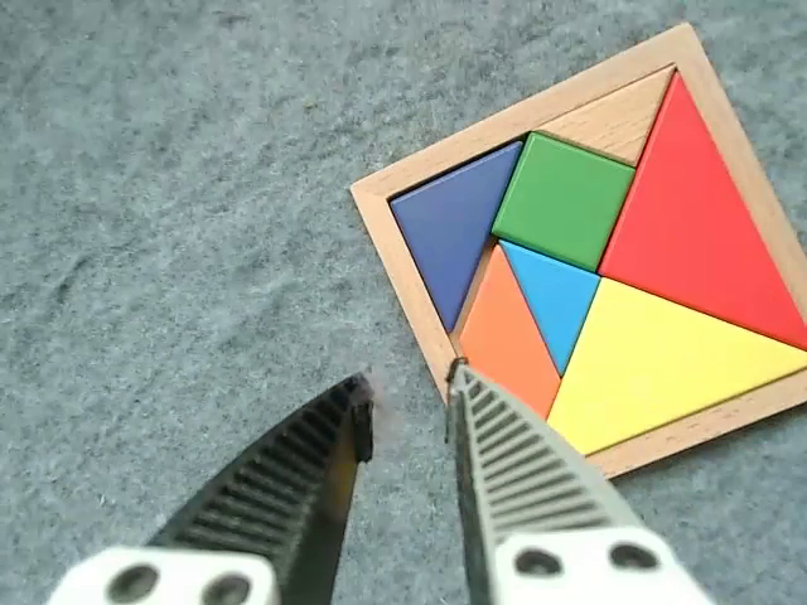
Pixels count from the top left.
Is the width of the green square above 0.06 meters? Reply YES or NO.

NO

